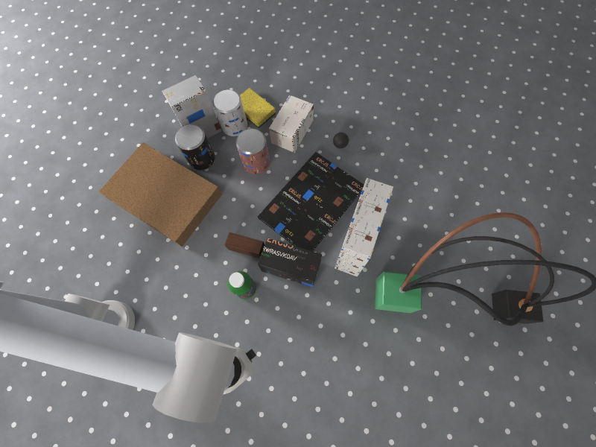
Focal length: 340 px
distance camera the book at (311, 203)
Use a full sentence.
The depth of the book at (311, 203) is 88.0 centimetres.
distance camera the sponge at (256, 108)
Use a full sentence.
The depth of the sponge at (256, 108) is 97.3 centimetres.
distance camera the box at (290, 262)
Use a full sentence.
The depth of the box at (290, 262) is 76.5 centimetres.
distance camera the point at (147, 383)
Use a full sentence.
The depth of the point at (147, 383) is 40.1 centimetres.
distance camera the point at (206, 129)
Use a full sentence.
The depth of the point at (206, 129) is 93.8 centimetres.
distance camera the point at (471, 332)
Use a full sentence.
The depth of the point at (471, 332) is 77.8 centimetres.
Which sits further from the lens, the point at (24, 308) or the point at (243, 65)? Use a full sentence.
Between the point at (243, 65) and the point at (24, 308), the object deeper in the scene is the point at (243, 65).
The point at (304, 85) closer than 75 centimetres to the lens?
no
